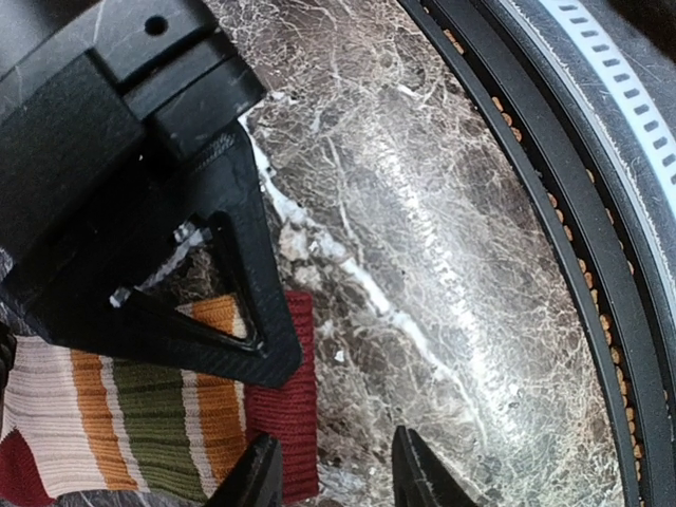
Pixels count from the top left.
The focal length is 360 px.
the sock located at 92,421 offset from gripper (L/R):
10.2 cm to the left
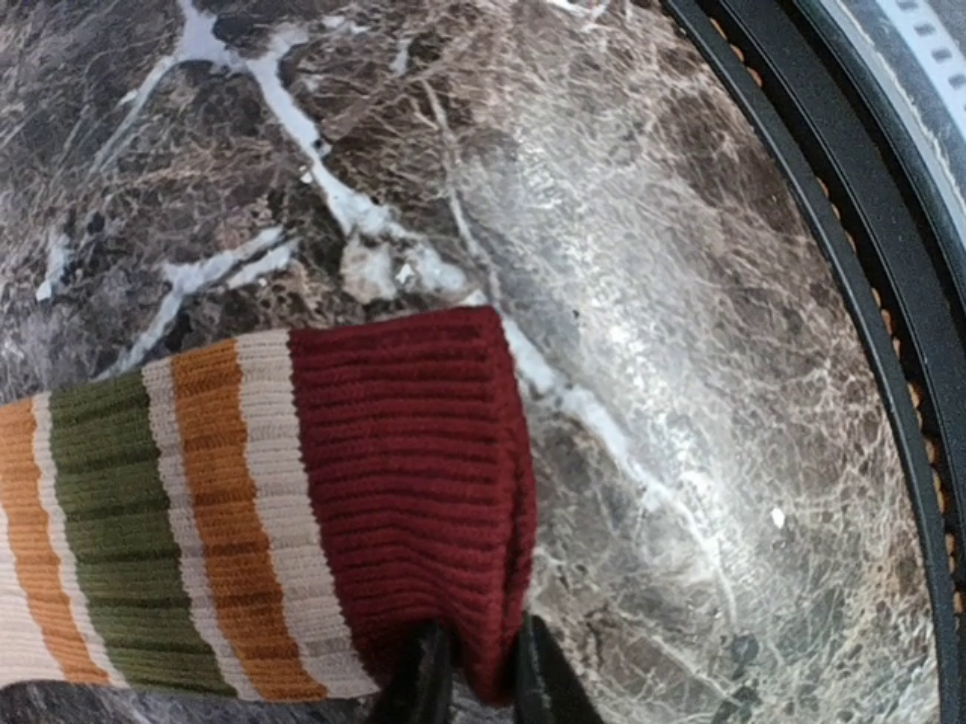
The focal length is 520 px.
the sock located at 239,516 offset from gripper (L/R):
4.8 cm to the left
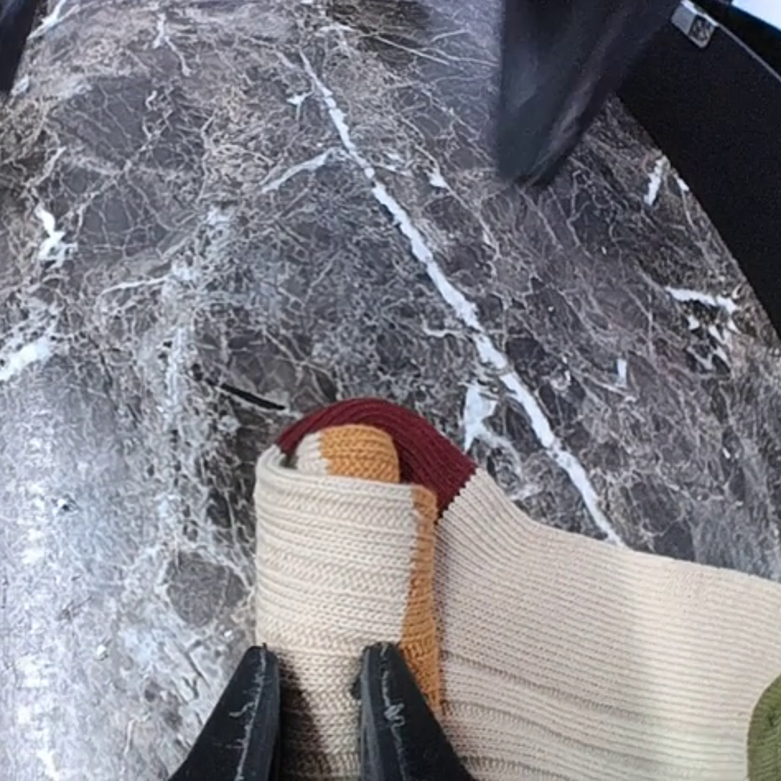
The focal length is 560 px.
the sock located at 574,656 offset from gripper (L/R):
5.7 cm to the right
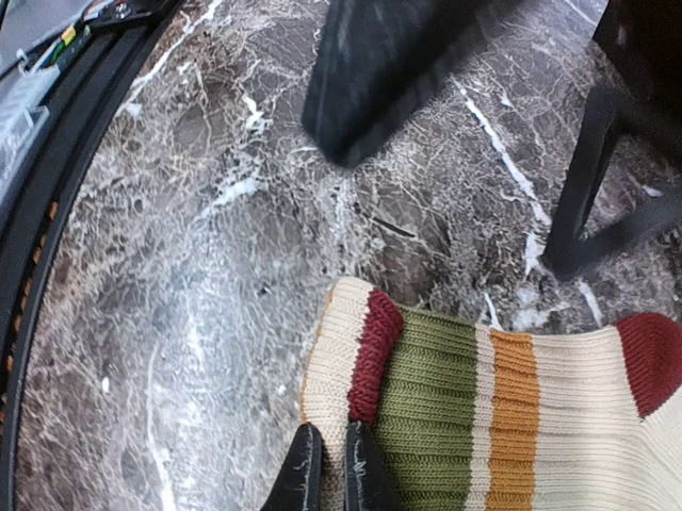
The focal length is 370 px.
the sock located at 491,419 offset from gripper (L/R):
4.9 cm to the right
